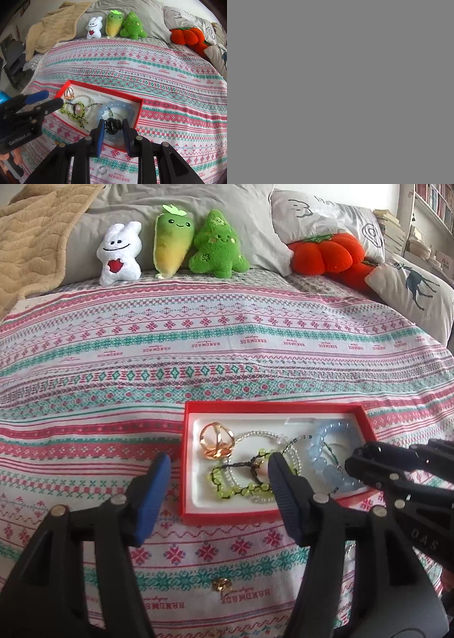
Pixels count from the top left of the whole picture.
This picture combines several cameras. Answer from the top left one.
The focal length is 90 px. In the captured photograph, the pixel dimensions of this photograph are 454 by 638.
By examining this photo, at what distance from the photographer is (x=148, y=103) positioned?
0.191 meters

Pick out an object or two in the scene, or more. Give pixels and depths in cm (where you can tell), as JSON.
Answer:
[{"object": "black ring", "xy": [113, 125]}, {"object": "pale blue bead bracelet", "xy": [113, 105]}, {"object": "small gold ring", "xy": [56, 143]}, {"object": "silver ring", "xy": [103, 170]}, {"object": "red box", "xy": [136, 111], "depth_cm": 14.7}, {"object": "green bead bracelet", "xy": [74, 111]}]

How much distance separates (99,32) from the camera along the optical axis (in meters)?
0.448

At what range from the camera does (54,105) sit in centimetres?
11.0

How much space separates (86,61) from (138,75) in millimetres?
214

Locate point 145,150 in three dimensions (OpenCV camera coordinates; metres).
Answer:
(0.026, 0.042, 0.060)

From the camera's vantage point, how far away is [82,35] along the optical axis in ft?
1.725

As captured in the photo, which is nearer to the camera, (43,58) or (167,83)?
(167,83)

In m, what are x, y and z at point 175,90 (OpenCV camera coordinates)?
(0.181, -0.028, 0.208)

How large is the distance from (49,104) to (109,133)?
9.8 cm

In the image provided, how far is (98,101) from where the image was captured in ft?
0.562

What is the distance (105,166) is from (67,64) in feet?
1.322

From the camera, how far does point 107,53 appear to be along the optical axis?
0.313 m

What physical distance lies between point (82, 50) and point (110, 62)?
0.575 feet

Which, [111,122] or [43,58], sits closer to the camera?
[111,122]

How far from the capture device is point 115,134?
129 mm

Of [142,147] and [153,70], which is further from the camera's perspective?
[153,70]

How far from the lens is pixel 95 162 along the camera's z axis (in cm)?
13.4
